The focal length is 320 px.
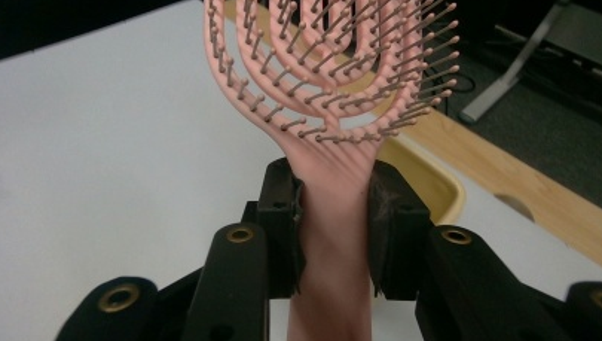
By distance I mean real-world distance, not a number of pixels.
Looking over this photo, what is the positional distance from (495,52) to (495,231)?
180.9 cm

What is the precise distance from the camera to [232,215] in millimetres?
295

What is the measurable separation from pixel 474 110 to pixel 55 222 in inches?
60.11

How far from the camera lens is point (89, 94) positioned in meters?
0.370

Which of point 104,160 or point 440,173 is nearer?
point 440,173

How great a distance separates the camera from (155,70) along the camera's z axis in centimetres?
40.7

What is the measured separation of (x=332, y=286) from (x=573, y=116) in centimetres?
188.9

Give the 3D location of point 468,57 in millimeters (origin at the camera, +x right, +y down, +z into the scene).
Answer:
(884, -595, 1698)

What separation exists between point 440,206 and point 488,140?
133.2 centimetres

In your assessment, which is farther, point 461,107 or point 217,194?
point 461,107

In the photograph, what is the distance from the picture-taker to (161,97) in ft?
1.242

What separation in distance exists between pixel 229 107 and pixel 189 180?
0.358ft

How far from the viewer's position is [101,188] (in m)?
0.298

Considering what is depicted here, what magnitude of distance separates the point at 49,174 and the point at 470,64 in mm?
1835

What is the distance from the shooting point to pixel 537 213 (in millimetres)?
356

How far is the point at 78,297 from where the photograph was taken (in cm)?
24.1

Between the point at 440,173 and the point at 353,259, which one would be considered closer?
the point at 353,259

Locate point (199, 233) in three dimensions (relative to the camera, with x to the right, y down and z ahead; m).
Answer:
(-0.088, 0.055, 0.282)

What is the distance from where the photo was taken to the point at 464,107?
4.785 feet

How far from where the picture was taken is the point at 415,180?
0.223 m

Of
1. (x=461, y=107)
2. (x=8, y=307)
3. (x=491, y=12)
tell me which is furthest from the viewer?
(x=491, y=12)

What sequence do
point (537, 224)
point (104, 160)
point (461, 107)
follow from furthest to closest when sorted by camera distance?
point (461, 107) → point (537, 224) → point (104, 160)

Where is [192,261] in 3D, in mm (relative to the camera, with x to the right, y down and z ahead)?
(-90, 75, 266)
